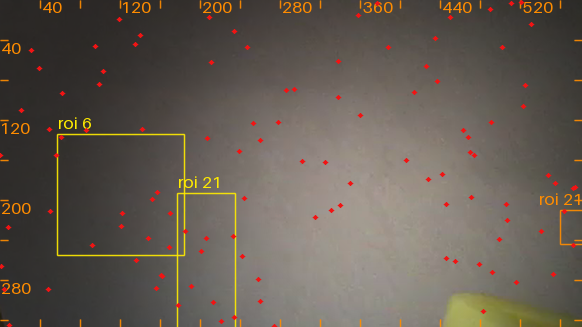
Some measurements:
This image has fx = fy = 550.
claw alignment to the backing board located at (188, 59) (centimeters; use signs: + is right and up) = -0.8, 2.4
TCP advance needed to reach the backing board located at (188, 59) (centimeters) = 6.7
